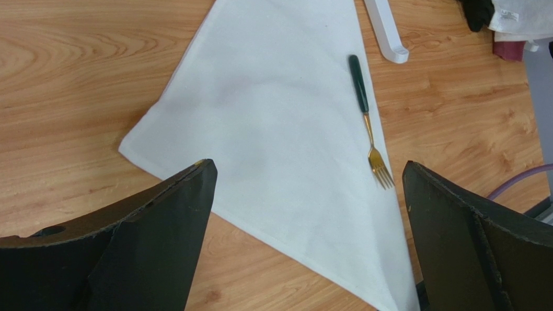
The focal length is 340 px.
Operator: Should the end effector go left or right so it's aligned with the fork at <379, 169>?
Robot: right
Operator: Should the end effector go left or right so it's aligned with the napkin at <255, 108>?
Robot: left
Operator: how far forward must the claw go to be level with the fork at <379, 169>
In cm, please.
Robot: 18.5
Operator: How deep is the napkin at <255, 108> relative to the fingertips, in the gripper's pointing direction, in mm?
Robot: 188
